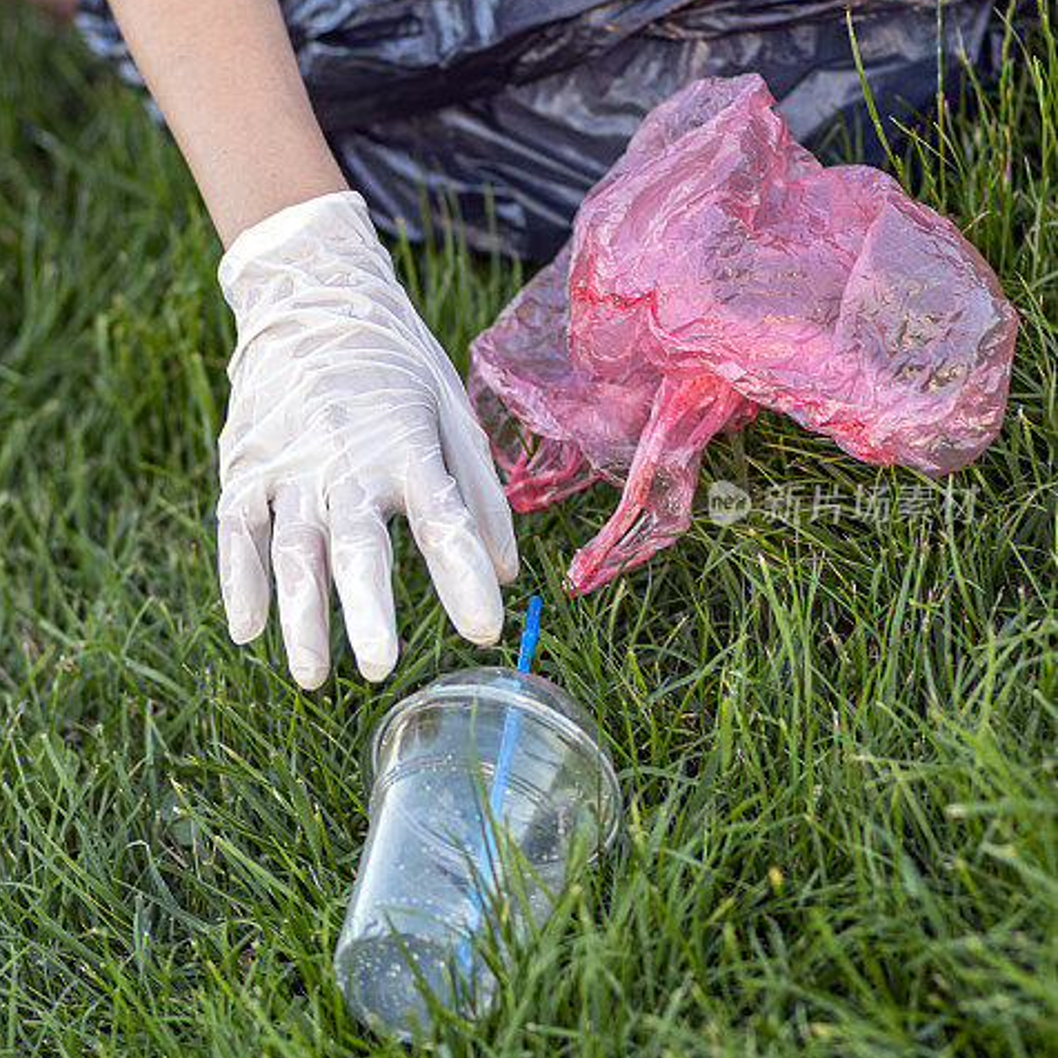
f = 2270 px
Query: What's the range from the camera to the blue drinking straw at x=503, y=770 in inches? Number only.
Result: 32.0
Query: How far back from the lens is the white latex glove in inches? Number only.
Result: 34.5
Query: what is distance of the crumpled pink plastic bag at x=736, y=321 to the camera
[inches] Number only.
Result: 34.7
Query: How far is the clear disposable cup at x=467, y=839 from where the picture was taken in inches? Number only.
Result: 31.9
Query: the depth at pixel x=41, y=930 in inches? Number only.
Result: 34.5
Query: Report the depth value at pixel x=719, y=145. [inches] Number only.
Result: 36.0
